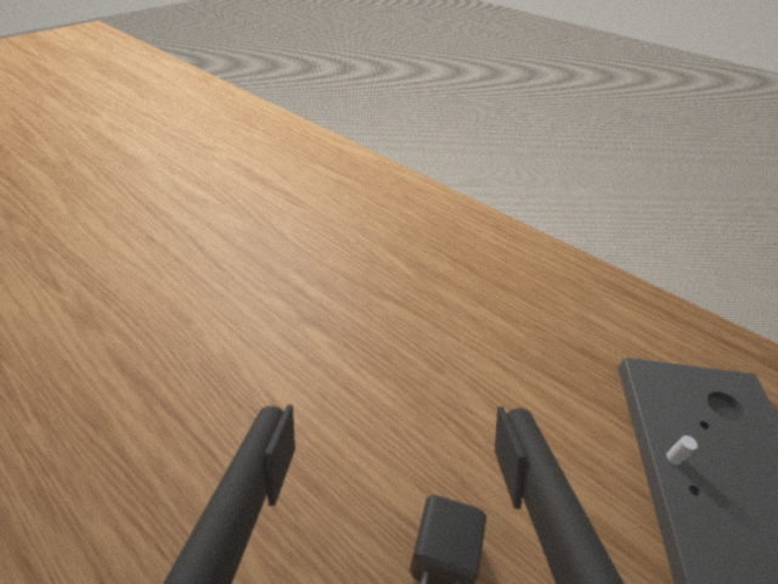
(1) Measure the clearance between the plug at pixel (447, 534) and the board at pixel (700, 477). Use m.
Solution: approximately 0.08 meters
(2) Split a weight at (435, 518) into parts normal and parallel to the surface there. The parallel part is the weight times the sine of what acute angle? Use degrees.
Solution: approximately 3°
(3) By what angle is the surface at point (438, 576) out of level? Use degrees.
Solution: approximately 90°
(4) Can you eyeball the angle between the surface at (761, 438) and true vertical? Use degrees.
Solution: approximately 90°
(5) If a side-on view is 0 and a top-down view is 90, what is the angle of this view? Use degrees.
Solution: approximately 44°
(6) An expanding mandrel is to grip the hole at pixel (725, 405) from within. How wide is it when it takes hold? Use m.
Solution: approximately 0.02 meters
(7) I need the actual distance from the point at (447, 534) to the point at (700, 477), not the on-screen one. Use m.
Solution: approximately 0.13 meters
